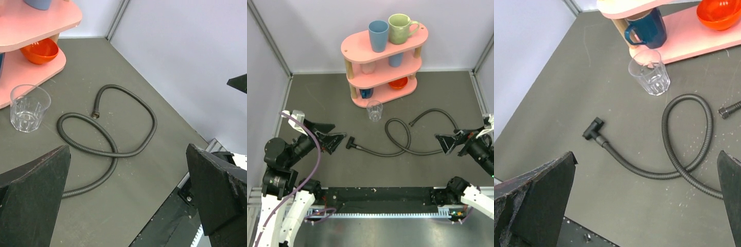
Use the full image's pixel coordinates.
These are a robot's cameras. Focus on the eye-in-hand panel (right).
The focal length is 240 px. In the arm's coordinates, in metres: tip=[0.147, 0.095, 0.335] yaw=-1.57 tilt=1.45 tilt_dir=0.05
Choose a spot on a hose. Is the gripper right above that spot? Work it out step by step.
Hose: at (640, 170)
Going straight down, the gripper lands at: (721, 232)
Error right in the picture ≈ -0.151 m
Error up in the picture ≈ 0.131 m
Picture right, in the arm's axes = (cos(yaw), sin(yaw)) = (cos(-1.57), sin(-1.57)) = (0.001, -1.000)
Picture up, in the arm's axes = (-sin(yaw), cos(yaw)) = (1.000, 0.001)
Move = error right × picture right + error up × picture up = -0.151 × (0.001, -1.000) + 0.131 × (1.000, 0.001) = (0.131, 0.151) m
Target = tip + move = (0.147, 0.095) + (0.131, 0.151) = (0.278, 0.246) m
Distance to move = √(0.131² + 0.151²) = 0.200 m
Lined up (within 0.02 m)? 0.200 ≥ 0.02, so no
